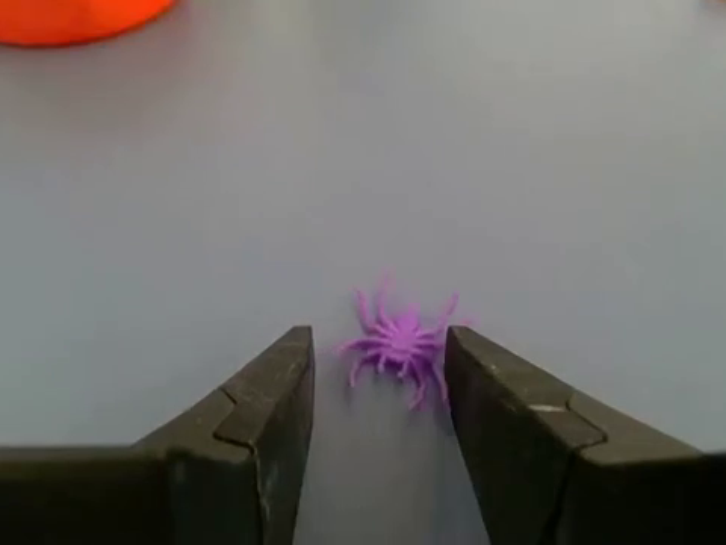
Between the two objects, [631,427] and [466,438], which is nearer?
[631,427]

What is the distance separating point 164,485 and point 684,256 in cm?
14.8

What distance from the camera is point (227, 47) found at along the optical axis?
0.18m

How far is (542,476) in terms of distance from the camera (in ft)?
0.22

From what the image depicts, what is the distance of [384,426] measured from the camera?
103mm

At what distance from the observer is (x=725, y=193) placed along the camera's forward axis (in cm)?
15.6

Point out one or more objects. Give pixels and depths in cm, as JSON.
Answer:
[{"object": "purple spider", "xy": [400, 347], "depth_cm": 11.4}]

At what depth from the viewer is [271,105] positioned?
0.17 meters

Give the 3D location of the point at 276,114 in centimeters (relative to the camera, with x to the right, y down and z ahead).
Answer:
(-2.9, -5.3, 16.2)

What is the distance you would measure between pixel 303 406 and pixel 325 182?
0.261 ft

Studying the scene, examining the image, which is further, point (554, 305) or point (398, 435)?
point (554, 305)

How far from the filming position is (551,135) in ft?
0.55

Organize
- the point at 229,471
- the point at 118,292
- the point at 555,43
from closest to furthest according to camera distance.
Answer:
the point at 229,471, the point at 118,292, the point at 555,43

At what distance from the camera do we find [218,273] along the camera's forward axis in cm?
12.2

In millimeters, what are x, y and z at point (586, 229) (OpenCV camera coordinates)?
(63, -12, 142)

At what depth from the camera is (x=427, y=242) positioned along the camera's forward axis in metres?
0.13

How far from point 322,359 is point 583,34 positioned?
0.18 metres
